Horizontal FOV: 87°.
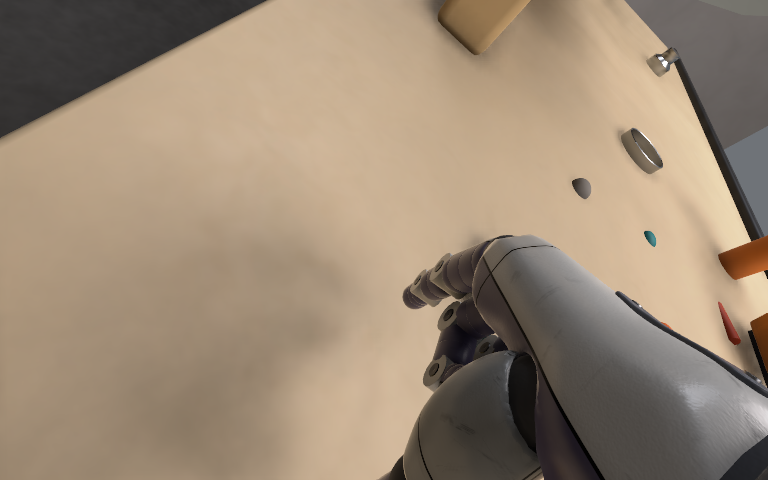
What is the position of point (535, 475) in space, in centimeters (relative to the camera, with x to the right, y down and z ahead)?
(3.4, 5.2, 9.0)

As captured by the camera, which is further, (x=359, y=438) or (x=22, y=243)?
(x=359, y=438)

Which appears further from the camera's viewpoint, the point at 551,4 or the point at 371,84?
the point at 551,4

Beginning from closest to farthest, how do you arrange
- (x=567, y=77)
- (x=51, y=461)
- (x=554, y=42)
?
(x=51, y=461), (x=567, y=77), (x=554, y=42)

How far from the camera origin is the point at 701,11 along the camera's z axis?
3.152m

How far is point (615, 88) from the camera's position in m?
0.896

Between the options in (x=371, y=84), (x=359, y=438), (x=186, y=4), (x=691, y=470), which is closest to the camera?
(x=691, y=470)

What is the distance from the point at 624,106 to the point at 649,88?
361mm

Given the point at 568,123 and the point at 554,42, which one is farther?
the point at 554,42

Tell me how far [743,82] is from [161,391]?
466.2cm

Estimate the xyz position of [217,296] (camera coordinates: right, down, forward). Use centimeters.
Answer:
(-8.5, 2.9, 20.7)

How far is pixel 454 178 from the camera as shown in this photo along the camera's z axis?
0.377 m

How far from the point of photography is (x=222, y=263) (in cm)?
21.6

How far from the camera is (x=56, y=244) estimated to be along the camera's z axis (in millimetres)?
178

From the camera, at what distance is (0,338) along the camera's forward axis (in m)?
0.154

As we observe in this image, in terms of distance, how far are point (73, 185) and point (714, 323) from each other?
2.411ft

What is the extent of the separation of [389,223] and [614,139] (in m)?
0.601

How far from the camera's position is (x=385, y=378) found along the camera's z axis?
238 mm

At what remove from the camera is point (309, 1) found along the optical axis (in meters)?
0.381

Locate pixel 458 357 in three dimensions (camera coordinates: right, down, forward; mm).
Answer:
(30, 48, 164)

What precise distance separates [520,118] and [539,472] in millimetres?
507

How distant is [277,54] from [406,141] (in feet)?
0.418

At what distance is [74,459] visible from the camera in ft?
0.492
